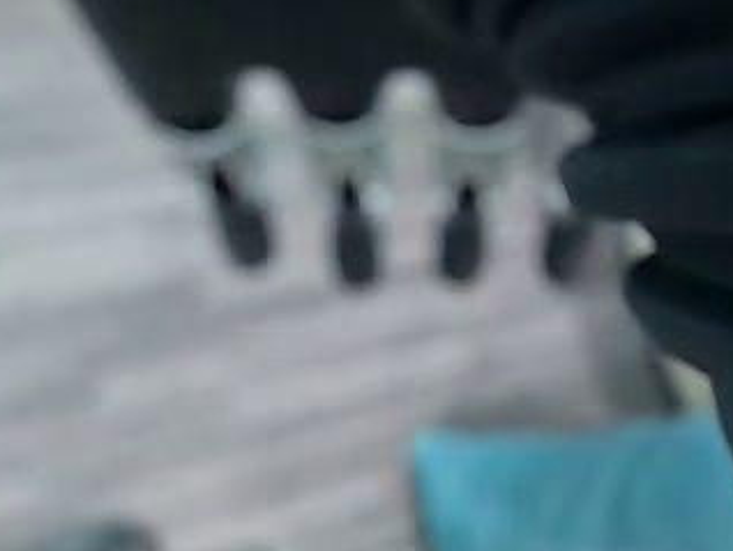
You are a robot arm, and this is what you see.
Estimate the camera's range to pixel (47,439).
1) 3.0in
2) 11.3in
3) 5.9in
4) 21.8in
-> 4)
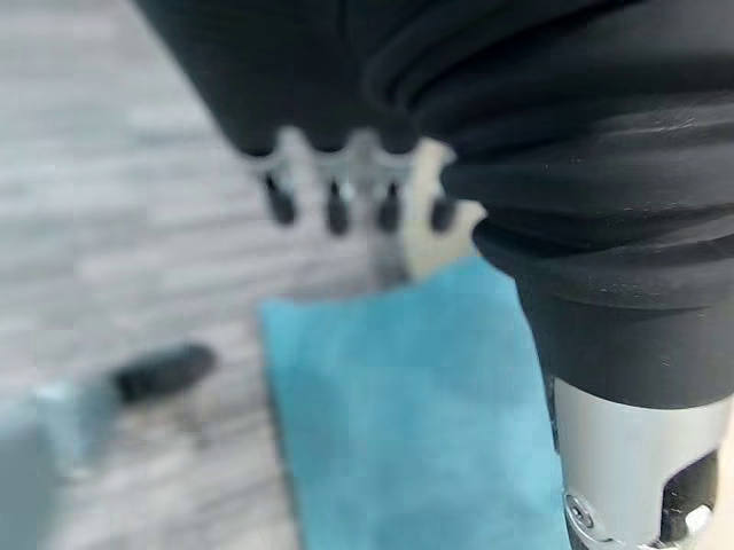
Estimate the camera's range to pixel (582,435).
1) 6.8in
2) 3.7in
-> 2)
